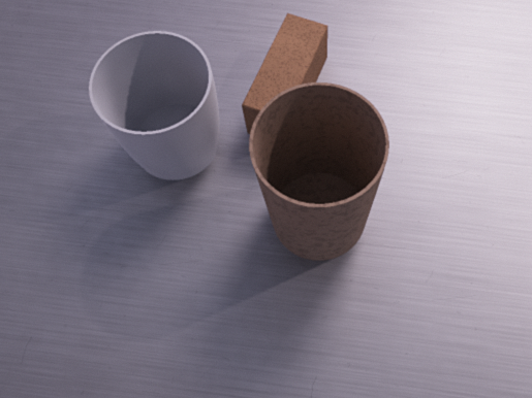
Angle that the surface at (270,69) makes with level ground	0°
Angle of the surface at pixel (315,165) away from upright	3°
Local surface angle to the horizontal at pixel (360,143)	87°
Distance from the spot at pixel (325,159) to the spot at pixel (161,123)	5.3 inches
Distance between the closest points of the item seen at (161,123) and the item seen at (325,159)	1.8 inches
